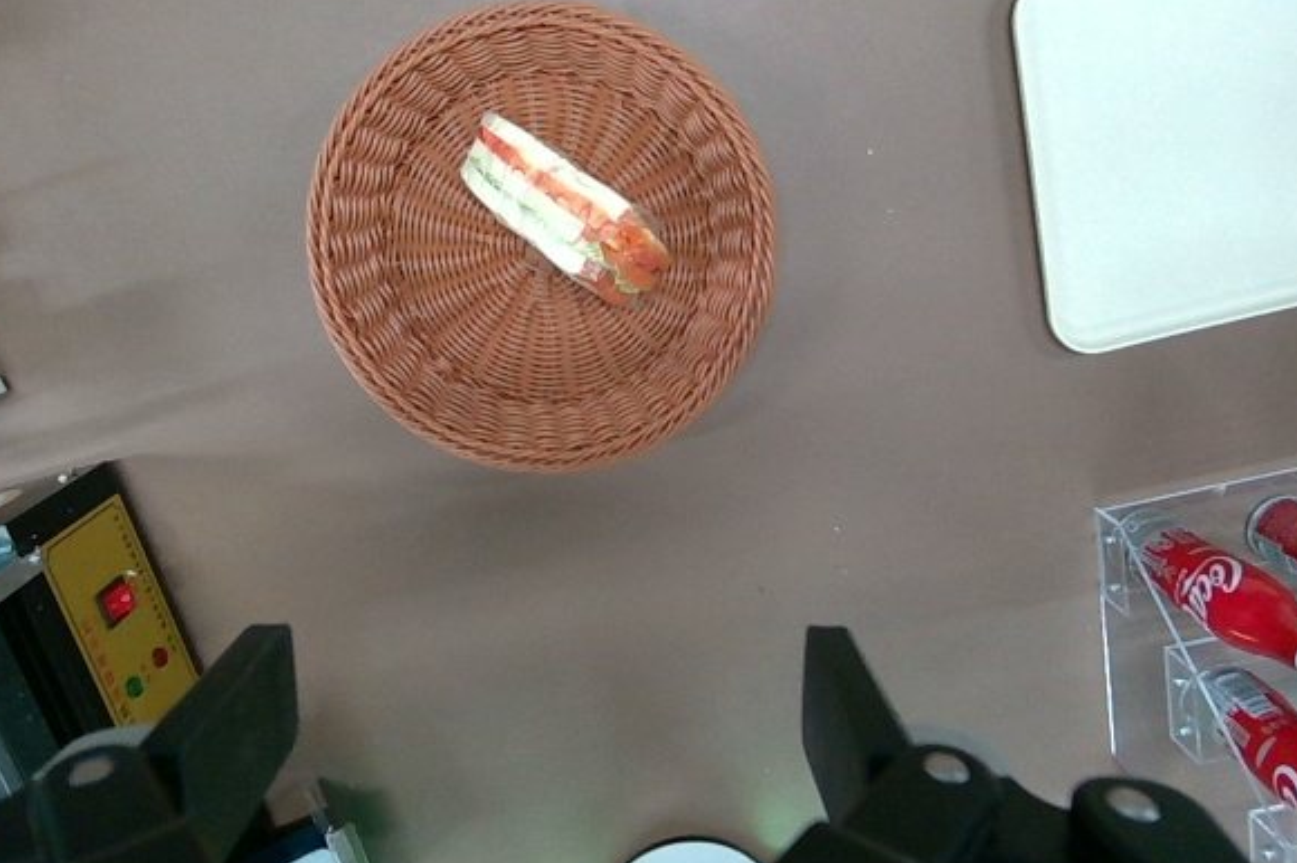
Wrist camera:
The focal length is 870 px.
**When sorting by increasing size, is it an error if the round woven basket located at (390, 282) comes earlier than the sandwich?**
yes

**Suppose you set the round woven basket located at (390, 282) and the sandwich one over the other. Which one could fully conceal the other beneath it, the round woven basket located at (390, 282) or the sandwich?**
the round woven basket

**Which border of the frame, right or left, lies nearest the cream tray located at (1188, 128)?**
right

